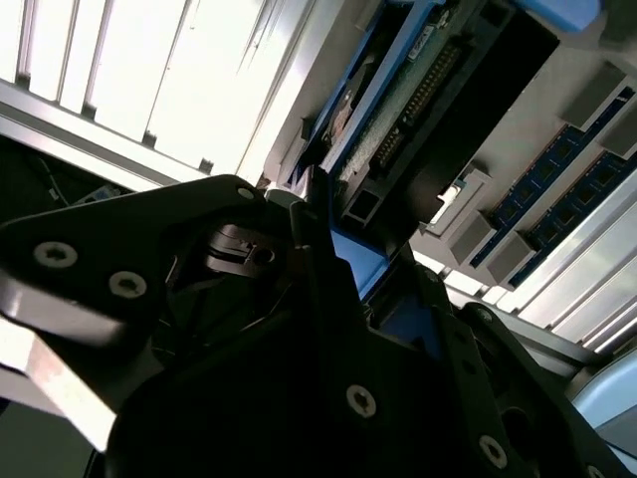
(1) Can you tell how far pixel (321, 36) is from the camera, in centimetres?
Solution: 23.0 cm
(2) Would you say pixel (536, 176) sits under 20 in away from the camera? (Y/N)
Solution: Y
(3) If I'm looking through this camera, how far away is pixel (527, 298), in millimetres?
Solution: 331 mm
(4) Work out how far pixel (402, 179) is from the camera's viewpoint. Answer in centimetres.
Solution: 11.8 cm
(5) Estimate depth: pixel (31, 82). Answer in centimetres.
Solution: 24.1 cm
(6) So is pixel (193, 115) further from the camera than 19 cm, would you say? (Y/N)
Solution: Y
